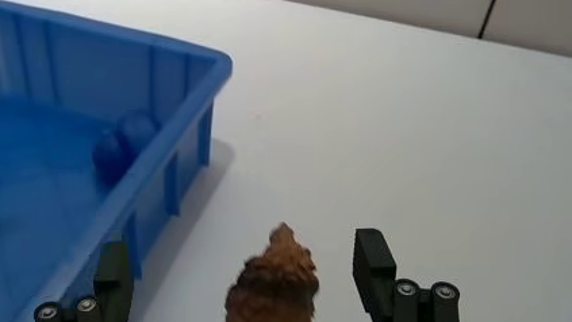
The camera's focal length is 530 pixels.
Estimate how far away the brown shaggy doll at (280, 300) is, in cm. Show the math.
Real span ≈ 3.3 cm
Edge pixels: (231, 288), (314, 309)
Span in the image = √((314 − 231)² + (309 − 288)²) = 86 px
Depth = focal length × real span / span in the image = 530 × 3.3 / 86 = 20.3 cm
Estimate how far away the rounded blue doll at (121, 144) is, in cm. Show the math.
Real span ≈ 5.0 cm
Edge pixels: (96, 176), (147, 113)
Span in the image = √((147 − 96)² + (176 − 113)²) = 81 px
Depth = focal length × real span / span in the image = 530 × 5.0 / 81 = 32.7 cm
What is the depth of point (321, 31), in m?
0.52
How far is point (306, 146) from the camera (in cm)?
37.4
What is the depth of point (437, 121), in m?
0.41
